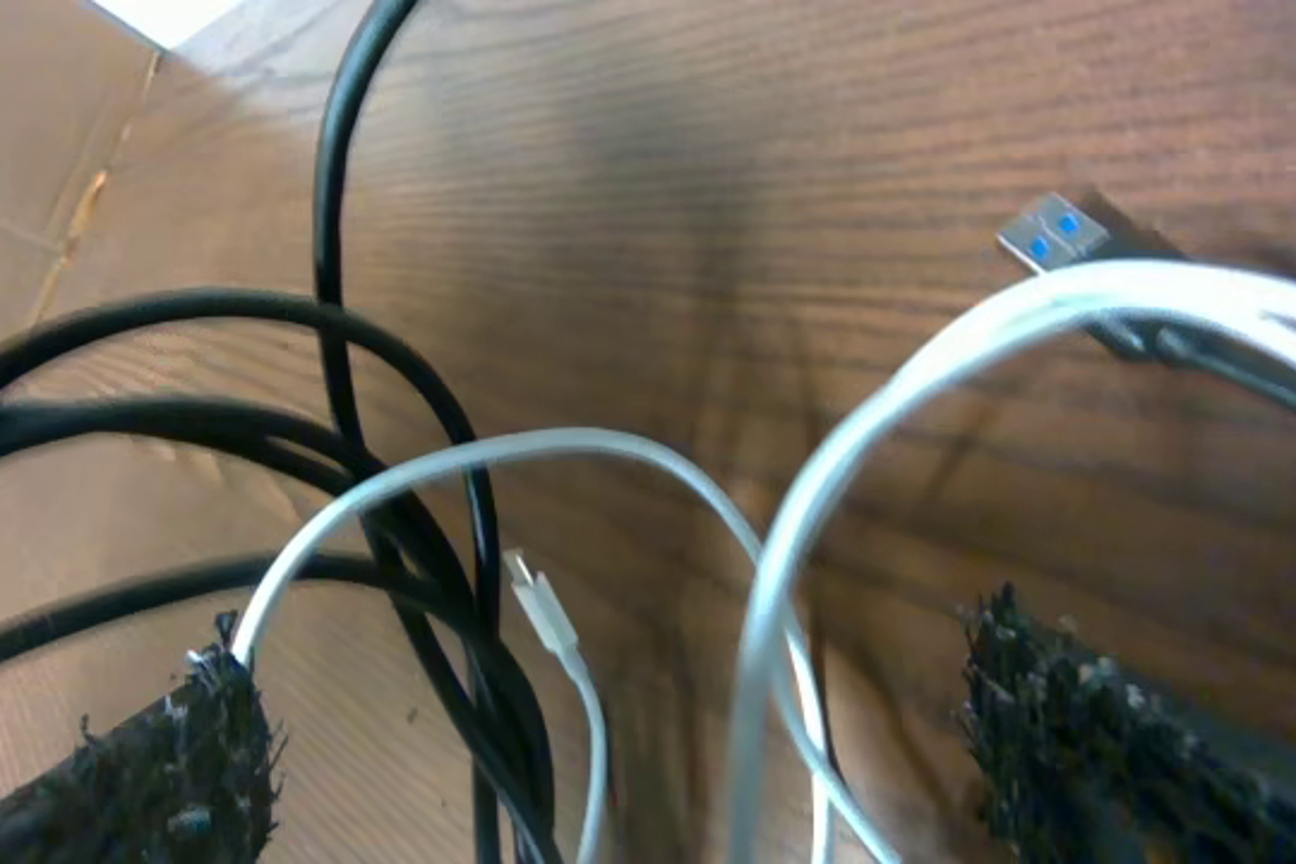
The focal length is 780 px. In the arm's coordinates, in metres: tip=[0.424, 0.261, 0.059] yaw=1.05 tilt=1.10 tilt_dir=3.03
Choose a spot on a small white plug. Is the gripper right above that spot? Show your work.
Small white plug: pixel (541, 603)
Going straight down, the gripper lands at: (807, 766)
Error right in the image ≈ -0.061 m
Error up in the image ≈ 0.041 m
Image right, in the arm's axes = (cos(yaw), sin(yaw)) = (cos(1.05), sin(1.05)) = (0.498, 0.867)
Image up, in the arm's axes = (-sin(yaw), cos(yaw)) = (-0.867, 0.498)
Move = error right × image right + error up × image up = -0.061 × (0.498, 0.867) + 0.041 × (-0.867, 0.498) = (-0.066, -0.032) m
New position = tip + move = (0.424, 0.261) + (-0.066, -0.032) = (0.358, 0.229) m
Length of the move = √((-0.066)² + (-0.032)²) = 0.073 m
Lined up (within 0.02 m)? 0.073 ≥ 0.02, so no
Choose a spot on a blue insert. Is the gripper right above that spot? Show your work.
Blue insert: pixel (1066, 226)
Going straight down, the gripper lands at: (807, 766)
Error right in the image ≈ 0.066 m
Error up in the image ≈ 0.083 m
Image right, in the arm's axes = (cos(yaw), sin(yaw)) = (cos(1.05), sin(1.05)) = (0.498, 0.867)
Image up, in the arm's axes = (-sin(yaw), cos(yaw)) = (-0.867, 0.498)
Move = error right × image right + error up × image up = 0.066 × (0.498, 0.867) + 0.083 × (-0.867, 0.498) = (-0.039, 0.099) m
New position = tip + move = (0.424, 0.261) + (-0.039, 0.099) = (0.385, 0.360) m
Length of the move = √((-0.039)² + 0.099²) = 0.106 m
Lined up (within 0.02 m)? 0.106 ≥ 0.02, so no
